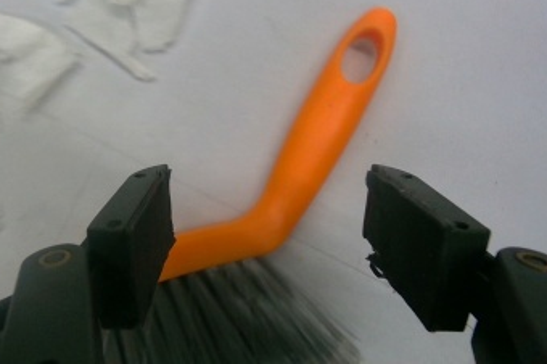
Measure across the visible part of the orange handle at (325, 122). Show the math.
Physical size ≈ 12.3 cm
Opposite edges: (205, 268), (394, 40)
Apparent size = √((394 − 205)² + (268 − 40)²) = 296 px
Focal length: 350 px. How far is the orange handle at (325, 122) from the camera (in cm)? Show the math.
Depth = focal length × physical size / apparent size = 350 × 12.3 / 296 = 14.5 cm
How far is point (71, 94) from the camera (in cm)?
16.7
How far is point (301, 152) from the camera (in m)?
0.147
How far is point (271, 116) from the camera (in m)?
0.161
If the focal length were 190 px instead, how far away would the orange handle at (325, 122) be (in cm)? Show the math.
Depth = focal length × physical size / apparent size = 190 × 12.3 / 296 = 7.9 cm
